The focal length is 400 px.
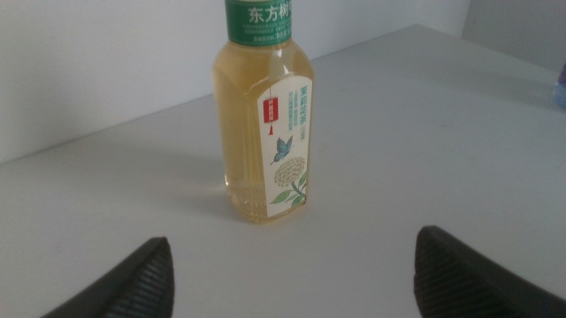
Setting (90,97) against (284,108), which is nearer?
(284,108)

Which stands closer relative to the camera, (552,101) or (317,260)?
(317,260)

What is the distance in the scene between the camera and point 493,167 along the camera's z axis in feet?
1.259

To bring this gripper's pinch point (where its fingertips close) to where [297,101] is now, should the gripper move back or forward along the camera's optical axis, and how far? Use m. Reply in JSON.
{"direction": "forward", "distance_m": 0.146}

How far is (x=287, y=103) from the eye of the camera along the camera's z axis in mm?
261

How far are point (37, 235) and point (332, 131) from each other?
29.4 centimetres

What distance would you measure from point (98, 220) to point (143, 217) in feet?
0.122

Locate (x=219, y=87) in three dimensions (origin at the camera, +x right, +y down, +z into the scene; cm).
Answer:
(-4.1, -4.7, 26.2)

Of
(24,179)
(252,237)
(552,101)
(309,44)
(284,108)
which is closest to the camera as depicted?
(284,108)

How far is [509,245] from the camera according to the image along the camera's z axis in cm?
30.9

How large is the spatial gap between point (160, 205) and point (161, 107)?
6.32 inches

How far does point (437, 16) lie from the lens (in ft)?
2.312

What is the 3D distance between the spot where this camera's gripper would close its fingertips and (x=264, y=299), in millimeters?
169

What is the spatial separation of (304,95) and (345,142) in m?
0.167

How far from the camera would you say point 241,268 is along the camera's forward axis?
295mm

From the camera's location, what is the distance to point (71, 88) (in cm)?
40.0

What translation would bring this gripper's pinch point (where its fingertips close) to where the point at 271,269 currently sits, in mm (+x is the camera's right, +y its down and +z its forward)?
(-12, 51, 175)

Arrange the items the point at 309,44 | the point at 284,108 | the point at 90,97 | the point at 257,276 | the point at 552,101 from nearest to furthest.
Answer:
the point at 284,108
the point at 257,276
the point at 90,97
the point at 552,101
the point at 309,44

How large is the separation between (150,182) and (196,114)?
12.7 cm

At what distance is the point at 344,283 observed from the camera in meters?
0.285

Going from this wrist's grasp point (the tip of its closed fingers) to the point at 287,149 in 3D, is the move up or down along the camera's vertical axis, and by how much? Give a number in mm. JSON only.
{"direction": "up", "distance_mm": 38}

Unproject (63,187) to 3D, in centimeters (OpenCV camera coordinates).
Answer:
(-20.2, 2.7, 37.1)

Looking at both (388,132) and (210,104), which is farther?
(210,104)

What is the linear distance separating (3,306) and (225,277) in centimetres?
15.0

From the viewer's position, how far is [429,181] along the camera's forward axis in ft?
1.218

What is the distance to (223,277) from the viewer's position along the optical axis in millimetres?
289

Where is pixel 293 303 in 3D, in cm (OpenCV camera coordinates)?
(0.7, 9.8, 27.3)
